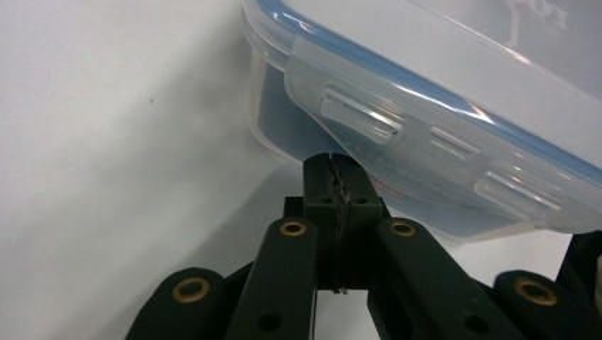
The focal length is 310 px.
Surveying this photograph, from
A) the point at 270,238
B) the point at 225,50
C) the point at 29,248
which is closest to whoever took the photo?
the point at 270,238

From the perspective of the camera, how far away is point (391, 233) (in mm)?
73

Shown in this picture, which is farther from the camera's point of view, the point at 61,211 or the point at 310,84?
the point at 61,211

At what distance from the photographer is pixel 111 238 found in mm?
103

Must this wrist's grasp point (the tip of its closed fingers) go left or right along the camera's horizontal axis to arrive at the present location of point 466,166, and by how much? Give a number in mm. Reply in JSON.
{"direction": "right", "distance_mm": 36}

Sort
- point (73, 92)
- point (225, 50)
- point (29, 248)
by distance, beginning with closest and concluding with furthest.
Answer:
point (29, 248) → point (73, 92) → point (225, 50)

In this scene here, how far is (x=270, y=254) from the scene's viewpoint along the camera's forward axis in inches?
2.58

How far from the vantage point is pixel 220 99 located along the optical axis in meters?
0.13

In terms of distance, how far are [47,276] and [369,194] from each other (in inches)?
4.02

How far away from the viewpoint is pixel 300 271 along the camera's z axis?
0.198 ft

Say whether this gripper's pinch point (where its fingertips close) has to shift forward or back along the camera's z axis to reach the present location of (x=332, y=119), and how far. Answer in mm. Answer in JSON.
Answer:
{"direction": "back", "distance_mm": 27}

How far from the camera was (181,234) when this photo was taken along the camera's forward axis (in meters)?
0.11

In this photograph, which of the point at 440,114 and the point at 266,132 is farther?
the point at 266,132

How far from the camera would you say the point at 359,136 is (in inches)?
3.52

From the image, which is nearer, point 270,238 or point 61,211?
point 270,238

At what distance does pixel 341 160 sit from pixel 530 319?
6.4 cm

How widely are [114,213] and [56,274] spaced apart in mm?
24

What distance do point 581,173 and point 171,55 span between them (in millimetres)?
150

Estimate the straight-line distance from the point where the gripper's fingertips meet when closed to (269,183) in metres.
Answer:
0.02

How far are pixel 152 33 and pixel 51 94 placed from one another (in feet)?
0.16

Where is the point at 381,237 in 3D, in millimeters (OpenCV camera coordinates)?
(19, 16, 71)

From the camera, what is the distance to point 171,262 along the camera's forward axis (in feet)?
0.34

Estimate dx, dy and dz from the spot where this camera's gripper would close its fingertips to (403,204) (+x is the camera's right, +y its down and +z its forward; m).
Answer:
(0.032, 0.006, 0.010)

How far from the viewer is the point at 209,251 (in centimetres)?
10.8

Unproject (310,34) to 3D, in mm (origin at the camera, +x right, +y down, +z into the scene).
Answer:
(2, -34, 76)

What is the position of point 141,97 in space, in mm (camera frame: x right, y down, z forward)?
(-65, -30, 125)

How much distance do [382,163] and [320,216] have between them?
0.03 meters
